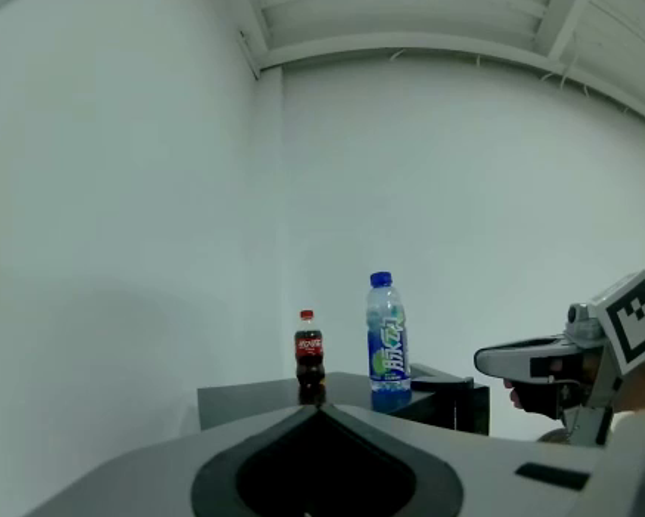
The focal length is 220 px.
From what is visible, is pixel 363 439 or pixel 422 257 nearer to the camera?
pixel 363 439

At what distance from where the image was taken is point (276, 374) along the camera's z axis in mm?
664

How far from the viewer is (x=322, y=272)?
2.642 ft

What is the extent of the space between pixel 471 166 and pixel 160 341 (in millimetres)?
1252

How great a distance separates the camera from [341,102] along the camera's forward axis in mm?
1071

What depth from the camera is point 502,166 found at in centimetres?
85.4

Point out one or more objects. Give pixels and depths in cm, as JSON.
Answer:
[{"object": "cola", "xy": [309, 355], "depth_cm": 41.9}, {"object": "drink bottle", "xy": [385, 346], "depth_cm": 34.0}]

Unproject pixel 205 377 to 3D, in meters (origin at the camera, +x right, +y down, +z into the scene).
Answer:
(-0.312, 0.312, 0.496)

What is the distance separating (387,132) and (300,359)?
3.361 feet

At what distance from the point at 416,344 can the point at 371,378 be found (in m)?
0.425

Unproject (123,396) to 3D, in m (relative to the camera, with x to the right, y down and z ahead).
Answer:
(-0.354, 0.234, 0.262)

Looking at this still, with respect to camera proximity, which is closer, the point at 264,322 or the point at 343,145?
the point at 264,322

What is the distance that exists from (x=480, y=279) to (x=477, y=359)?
0.671 metres

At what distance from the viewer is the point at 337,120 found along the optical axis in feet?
3.379

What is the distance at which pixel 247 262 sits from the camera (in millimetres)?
802

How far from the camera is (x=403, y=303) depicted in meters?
0.734

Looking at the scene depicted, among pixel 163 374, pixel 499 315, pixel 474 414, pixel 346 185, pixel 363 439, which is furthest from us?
pixel 346 185

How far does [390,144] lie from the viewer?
946 millimetres
